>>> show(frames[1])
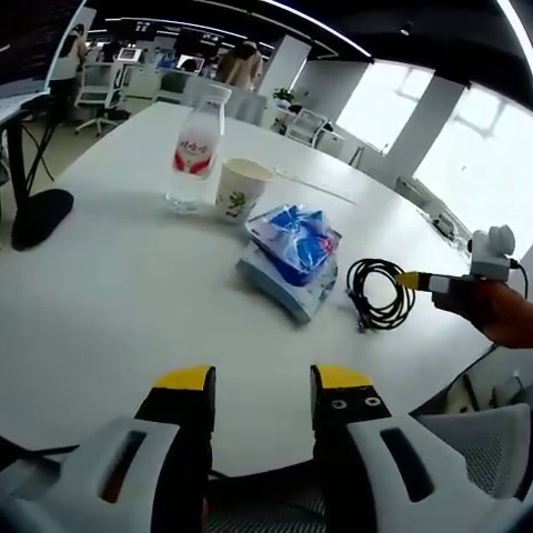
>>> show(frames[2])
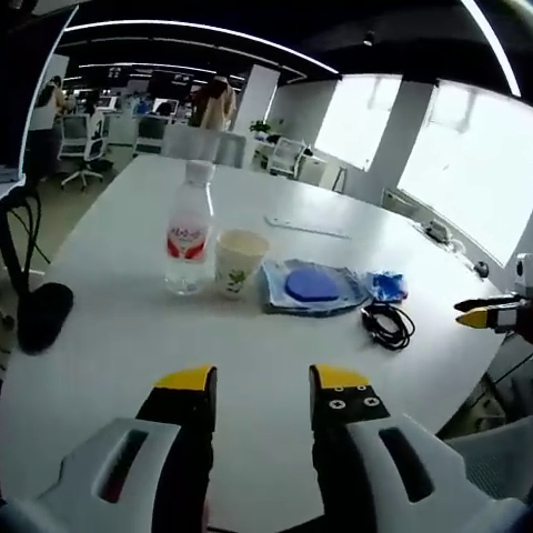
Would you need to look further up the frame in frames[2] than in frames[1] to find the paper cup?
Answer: no
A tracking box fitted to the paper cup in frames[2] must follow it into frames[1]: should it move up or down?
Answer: up
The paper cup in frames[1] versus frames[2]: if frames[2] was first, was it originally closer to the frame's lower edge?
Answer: yes
